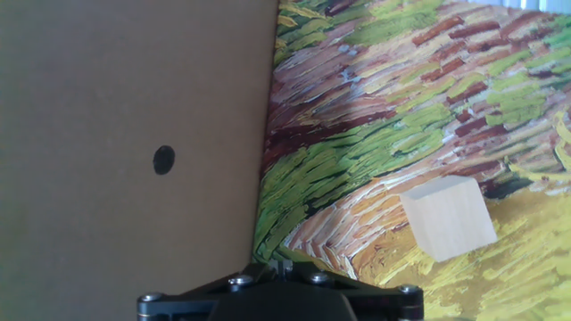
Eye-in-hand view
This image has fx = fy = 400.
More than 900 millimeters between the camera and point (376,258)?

no

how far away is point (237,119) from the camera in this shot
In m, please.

0.375 meters

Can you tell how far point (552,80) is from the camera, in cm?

42.7 centimeters

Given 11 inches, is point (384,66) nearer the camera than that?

no

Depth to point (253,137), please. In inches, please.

15.9 inches

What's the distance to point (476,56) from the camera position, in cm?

42.6 centimeters

